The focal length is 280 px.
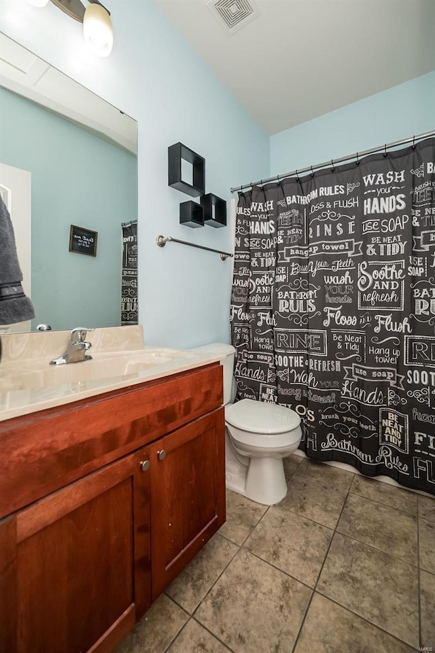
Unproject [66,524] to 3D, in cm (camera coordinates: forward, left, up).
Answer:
(65, 36, -47)

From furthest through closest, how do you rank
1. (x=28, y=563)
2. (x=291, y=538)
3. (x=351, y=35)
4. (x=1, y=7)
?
1. (x=351, y=35)
2. (x=291, y=538)
3. (x=1, y=7)
4. (x=28, y=563)

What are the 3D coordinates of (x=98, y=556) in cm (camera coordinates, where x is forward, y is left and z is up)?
(72, 31, -59)

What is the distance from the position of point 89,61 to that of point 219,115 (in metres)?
0.98

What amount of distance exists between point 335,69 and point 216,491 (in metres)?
2.57

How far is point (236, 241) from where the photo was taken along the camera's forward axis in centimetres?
206

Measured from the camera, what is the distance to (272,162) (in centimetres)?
251

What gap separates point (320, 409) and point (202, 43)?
2348 millimetres

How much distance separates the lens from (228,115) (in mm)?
2002

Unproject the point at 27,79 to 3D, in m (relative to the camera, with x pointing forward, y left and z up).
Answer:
(1.01, 0.69, 0.90)

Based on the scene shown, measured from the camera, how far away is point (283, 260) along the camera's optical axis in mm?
1903

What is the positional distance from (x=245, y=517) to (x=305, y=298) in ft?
4.30

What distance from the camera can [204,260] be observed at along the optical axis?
1.85 metres

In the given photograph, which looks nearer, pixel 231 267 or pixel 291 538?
pixel 291 538

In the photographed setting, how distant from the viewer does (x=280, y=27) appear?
5.10 feet

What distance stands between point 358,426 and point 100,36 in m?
2.31

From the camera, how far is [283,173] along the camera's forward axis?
2.48 metres

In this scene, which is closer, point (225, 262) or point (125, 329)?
point (125, 329)

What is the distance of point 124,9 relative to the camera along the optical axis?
1.30 metres

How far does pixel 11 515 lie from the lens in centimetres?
56

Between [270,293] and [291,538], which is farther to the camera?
[270,293]

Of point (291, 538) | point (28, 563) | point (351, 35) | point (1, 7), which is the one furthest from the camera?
point (351, 35)

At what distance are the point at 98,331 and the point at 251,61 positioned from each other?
1.93 metres
